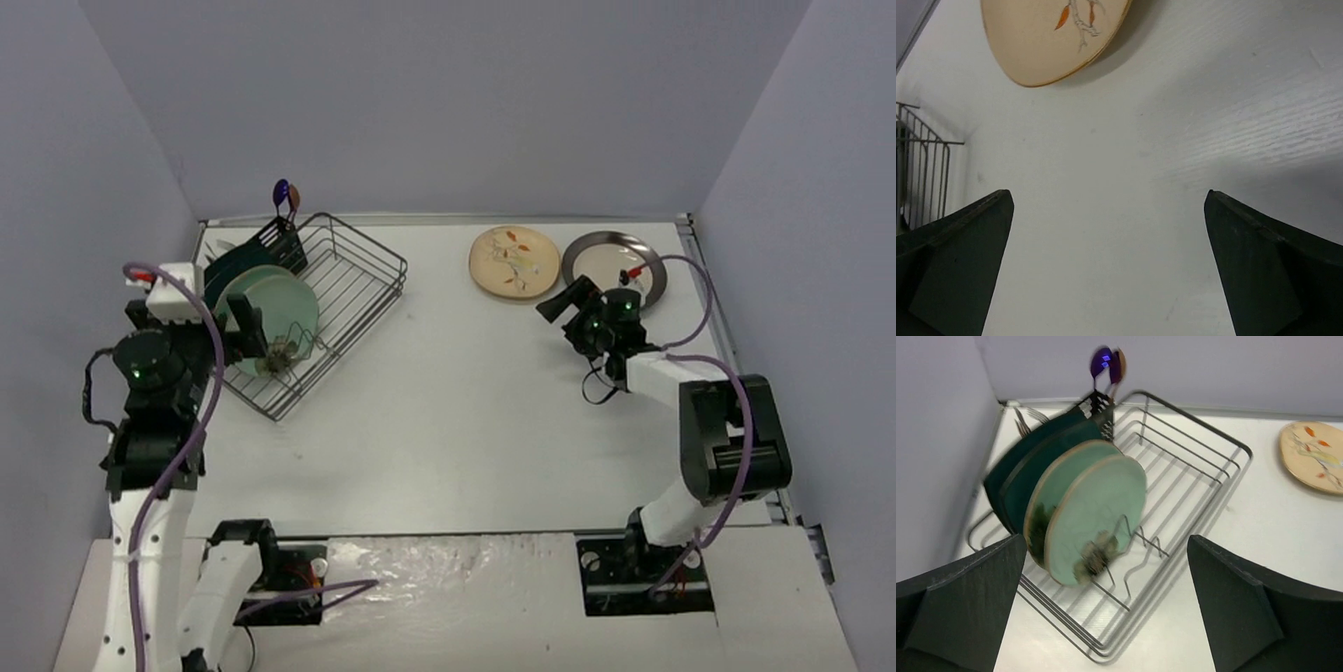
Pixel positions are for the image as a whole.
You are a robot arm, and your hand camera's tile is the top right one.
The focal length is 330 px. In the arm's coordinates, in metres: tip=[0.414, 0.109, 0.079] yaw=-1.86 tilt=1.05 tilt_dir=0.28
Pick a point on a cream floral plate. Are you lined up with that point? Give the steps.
Cream floral plate: pixel (1058, 9)
Going straight down, the gripper lands at: (1189, 182)
Offset right in the image ≈ -0.113 m
Offset up in the image ≈ 0.132 m
Image right, in the arm's axes = (cos(yaw), sin(yaw)) = (cos(-1.86), sin(-1.86)) = (-0.285, -0.958)
Image up, in the arm's axes = (-sin(yaw), cos(yaw)) = (0.958, -0.285)
Move = offset right * image right + offset up * image up = -0.113 * (-0.285, -0.958) + 0.132 * (0.958, -0.285) = (0.159, 0.071) m
Target = tip + move = (0.414, 0.109) + (0.159, 0.071) = (0.573, 0.180) m
Distance to move = sqrt(0.159^2 + 0.071^2) = 0.174 m
Lined up (within 0.02 m)? 0.174 >= 0.02, so no
